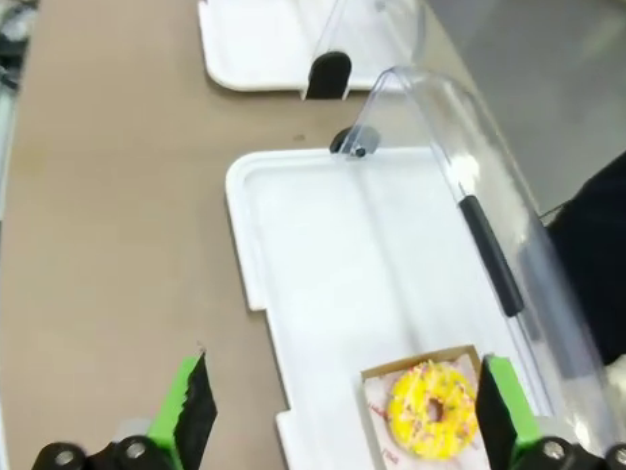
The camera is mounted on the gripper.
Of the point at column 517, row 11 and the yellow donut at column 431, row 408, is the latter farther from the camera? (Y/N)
N.

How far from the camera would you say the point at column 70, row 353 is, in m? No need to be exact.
0.41

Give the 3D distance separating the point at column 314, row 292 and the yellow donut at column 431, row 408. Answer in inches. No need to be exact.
6

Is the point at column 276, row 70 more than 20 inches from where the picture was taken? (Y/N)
Y.

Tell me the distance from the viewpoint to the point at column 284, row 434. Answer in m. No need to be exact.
0.40

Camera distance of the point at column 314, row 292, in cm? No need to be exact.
49

